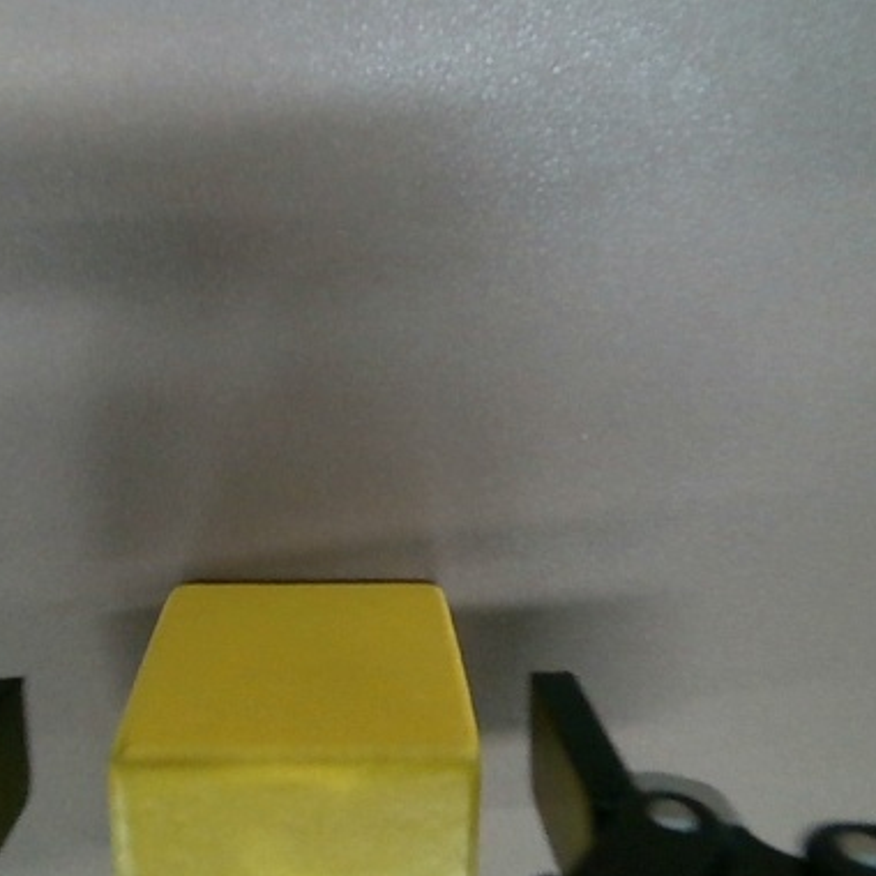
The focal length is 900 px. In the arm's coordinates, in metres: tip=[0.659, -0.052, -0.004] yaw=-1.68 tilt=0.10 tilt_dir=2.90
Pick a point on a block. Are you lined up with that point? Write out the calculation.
Block: at (293, 759)
Where the gripper would land: (278, 694)
Error right in the picture ≈ 0.005 m
Error up in the picture ≈ 0.018 m (measured in the arm's xy plane; from this camera angle, the point appears below the landing spot)
Picture right, in the arm's axes = (cos(yaw), sin(yaw)) = (cos(-1.68), sin(-1.68)) = (-0.109, -0.994)
Picture up, in the arm's axes = (-sin(yaw), cos(yaw)) = (0.994, -0.109)
Move = error right * picture right + error up * picture up = 0.005 * (-0.109, -0.994) + 0.018 * (0.994, -0.109) = (0.017, -0.007) m
New position = tip + move = (0.659, -0.052) + (0.017, -0.007) = (0.676, -0.059) m
Length of the move = sqrt(0.017^2 + (-0.007)^2) = 0.018 m
Lined up (within 0.02 m)? 0.018 < 0.02, so yes
